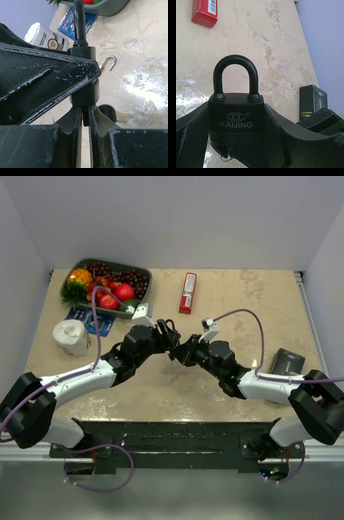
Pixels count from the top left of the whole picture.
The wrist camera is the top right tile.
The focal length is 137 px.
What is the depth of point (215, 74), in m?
0.129
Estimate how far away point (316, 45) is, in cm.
65.5
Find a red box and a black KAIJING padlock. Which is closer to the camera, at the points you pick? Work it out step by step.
Red box: at (204, 12), depth ≈ 29.0 cm
Black KAIJING padlock: at (236, 116), depth ≈ 12.3 cm
Comparison: 12.3 < 29.0
Answer: black KAIJING padlock
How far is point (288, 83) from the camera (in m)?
0.480
